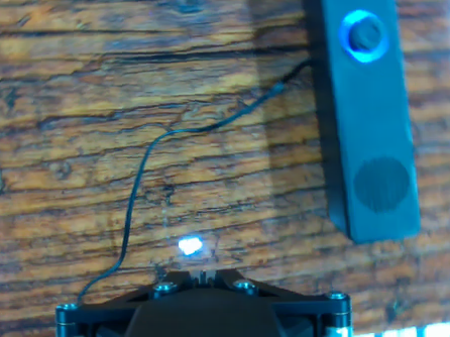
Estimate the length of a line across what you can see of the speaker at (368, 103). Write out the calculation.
Physical span ~ 7.0 cm
Endpoints: (318, 110), (407, 99)
Span in pixels = sqrt((407 - 318)**2 + (110 - 99)**2) = 90 px
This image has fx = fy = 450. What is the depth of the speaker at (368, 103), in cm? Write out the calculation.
Depth = focal length * physical span / span in pixels = 450 * 7.0 / 90 = 35.0 cm
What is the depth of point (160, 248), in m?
0.419
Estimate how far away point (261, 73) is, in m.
0.411
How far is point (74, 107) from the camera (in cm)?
40.7
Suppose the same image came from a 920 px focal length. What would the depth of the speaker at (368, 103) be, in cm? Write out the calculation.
Depth = focal length * physical span / span in pixels = 920 * 7.0 / 90 = 71.6 cm
